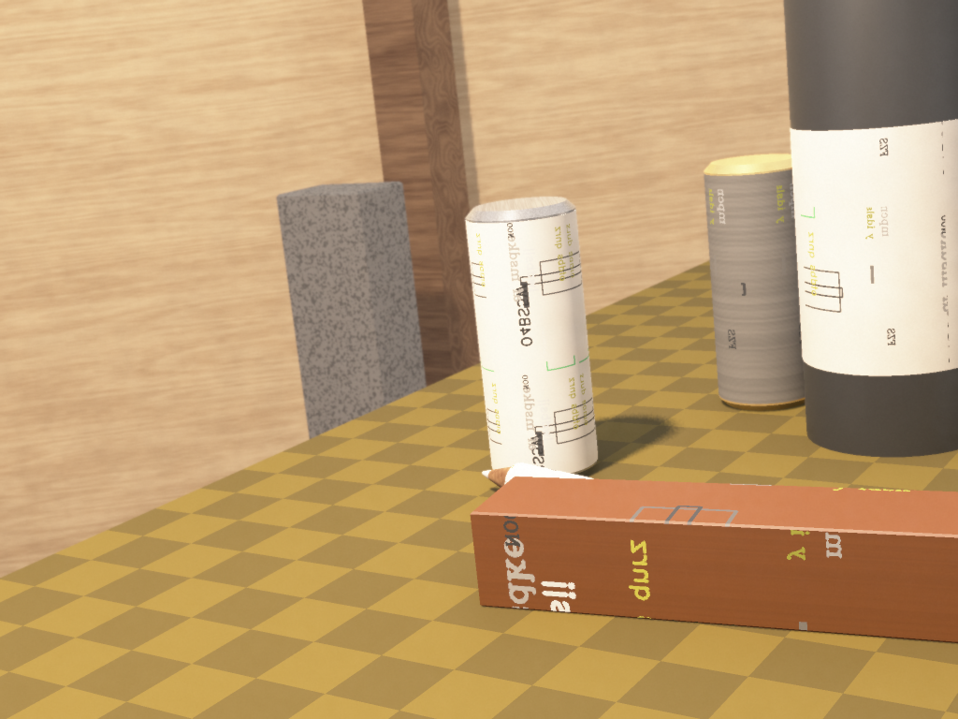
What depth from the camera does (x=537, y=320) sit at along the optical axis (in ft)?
2.163

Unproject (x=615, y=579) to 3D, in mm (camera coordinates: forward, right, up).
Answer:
(518, 50, -81)

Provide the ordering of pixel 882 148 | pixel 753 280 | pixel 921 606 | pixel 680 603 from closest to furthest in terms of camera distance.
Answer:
pixel 921 606
pixel 680 603
pixel 882 148
pixel 753 280

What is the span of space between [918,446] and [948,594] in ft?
0.672

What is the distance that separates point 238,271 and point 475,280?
255.1 cm

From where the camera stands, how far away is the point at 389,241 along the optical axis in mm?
2378

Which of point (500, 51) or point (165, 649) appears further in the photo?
point (500, 51)

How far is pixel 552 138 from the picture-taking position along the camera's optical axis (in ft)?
10.429

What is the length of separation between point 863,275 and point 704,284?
0.486 m

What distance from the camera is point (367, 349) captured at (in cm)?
237.5

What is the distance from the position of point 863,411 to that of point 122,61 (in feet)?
8.652

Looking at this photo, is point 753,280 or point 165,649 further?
point 753,280

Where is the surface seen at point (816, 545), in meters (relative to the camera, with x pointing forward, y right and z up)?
(0.483, 0.116, -0.064)

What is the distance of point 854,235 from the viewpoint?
64.9 cm

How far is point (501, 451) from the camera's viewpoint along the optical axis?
684mm

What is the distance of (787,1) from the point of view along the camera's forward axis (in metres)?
0.658

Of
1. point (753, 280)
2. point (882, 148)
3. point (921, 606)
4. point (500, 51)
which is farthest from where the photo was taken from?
point (500, 51)

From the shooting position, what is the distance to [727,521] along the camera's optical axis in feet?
1.631

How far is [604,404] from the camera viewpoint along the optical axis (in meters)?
0.812

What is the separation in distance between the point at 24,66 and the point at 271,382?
86.9 centimetres

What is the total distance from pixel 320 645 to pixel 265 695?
0.132 feet

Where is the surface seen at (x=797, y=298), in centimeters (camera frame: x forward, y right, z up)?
(75.2, 17.0, 3.3)

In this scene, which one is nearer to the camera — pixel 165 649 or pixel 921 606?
pixel 921 606
